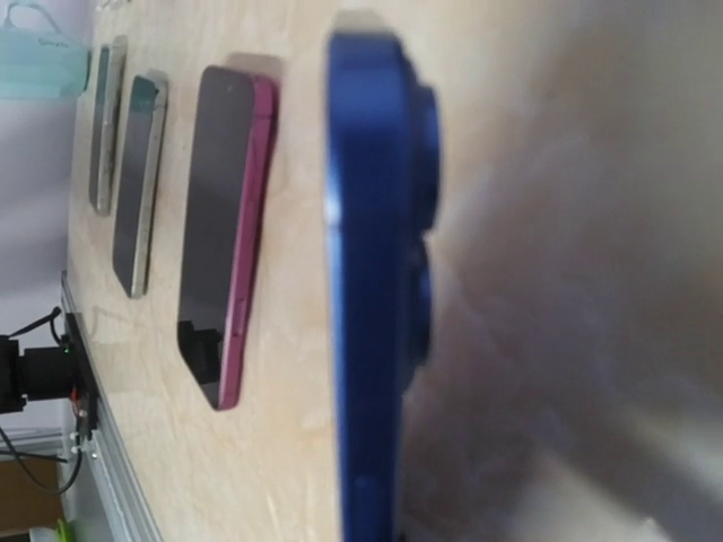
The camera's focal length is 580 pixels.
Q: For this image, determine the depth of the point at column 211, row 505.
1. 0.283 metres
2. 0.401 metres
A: 1
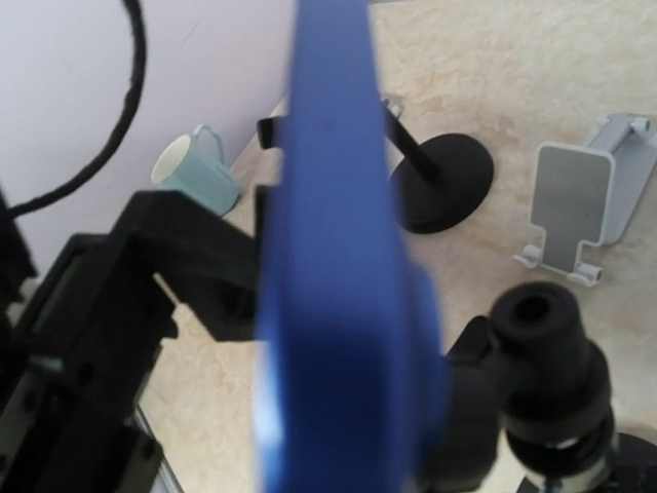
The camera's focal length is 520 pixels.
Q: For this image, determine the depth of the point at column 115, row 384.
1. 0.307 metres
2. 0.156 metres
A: 2
